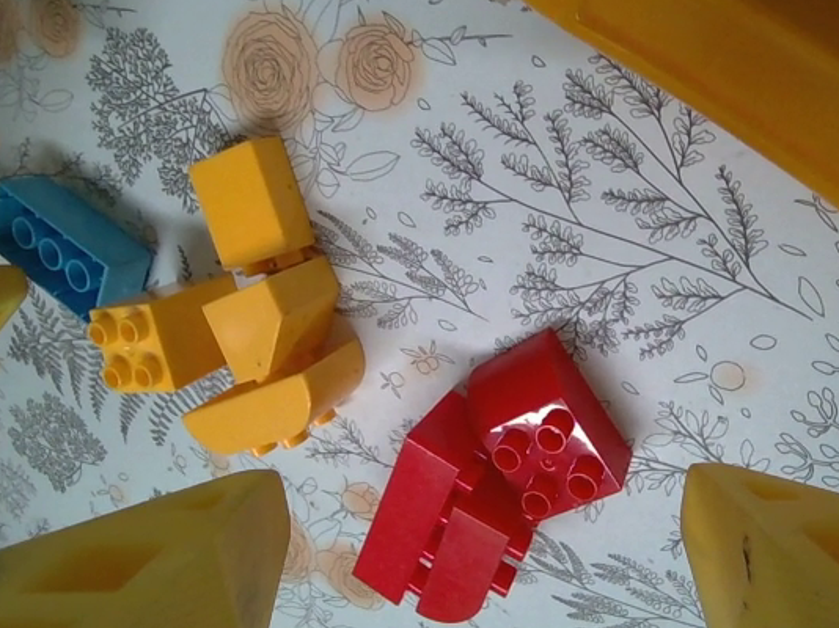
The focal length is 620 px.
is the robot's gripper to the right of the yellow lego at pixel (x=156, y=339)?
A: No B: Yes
B
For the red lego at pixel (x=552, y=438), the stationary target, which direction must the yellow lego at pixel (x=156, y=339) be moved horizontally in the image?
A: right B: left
A
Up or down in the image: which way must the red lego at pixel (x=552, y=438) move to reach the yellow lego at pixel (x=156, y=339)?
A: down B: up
B
